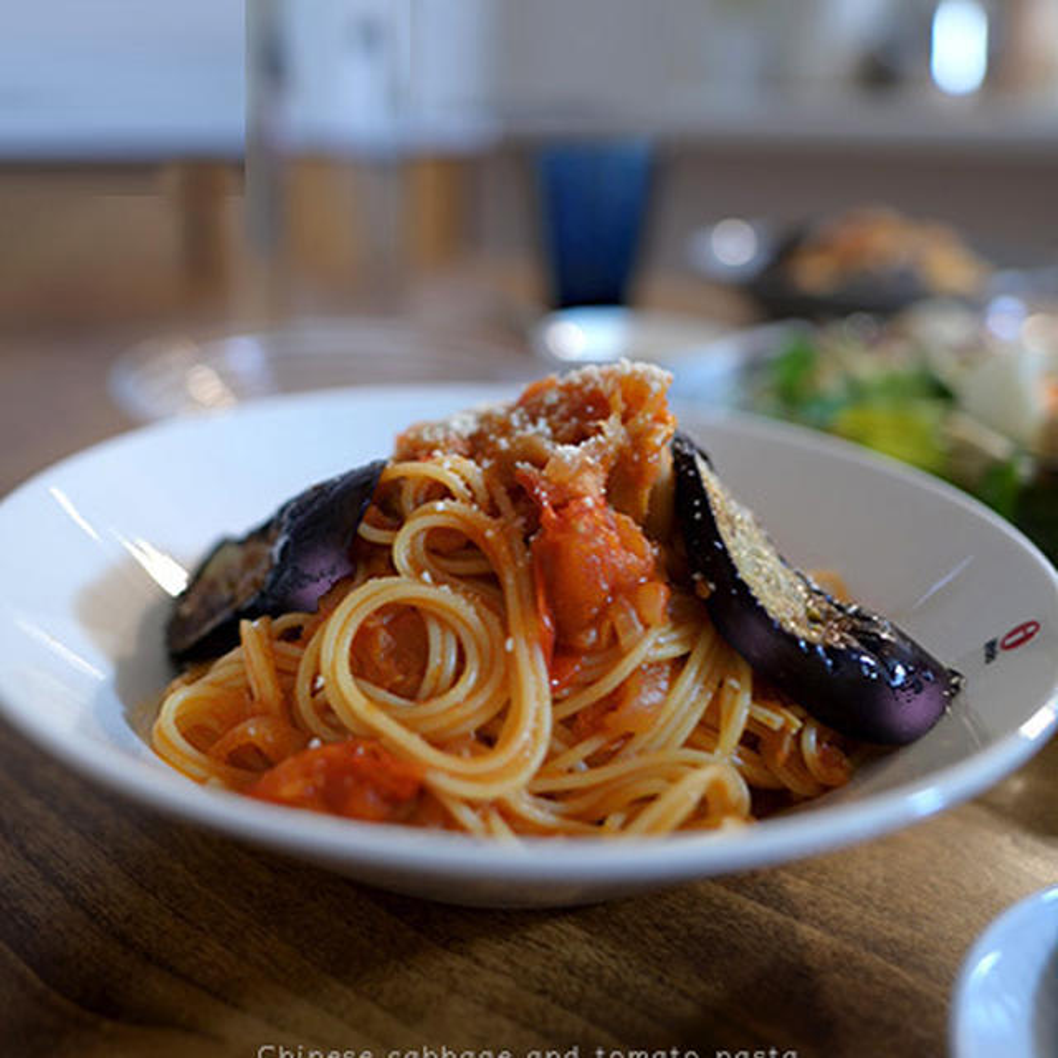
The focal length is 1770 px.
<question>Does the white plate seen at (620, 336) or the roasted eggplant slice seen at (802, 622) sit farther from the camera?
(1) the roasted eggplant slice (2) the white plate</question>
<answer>(2) the white plate</answer>
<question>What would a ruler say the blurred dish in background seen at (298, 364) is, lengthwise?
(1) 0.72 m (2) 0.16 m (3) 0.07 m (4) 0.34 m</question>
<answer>(2) 0.16 m</answer>
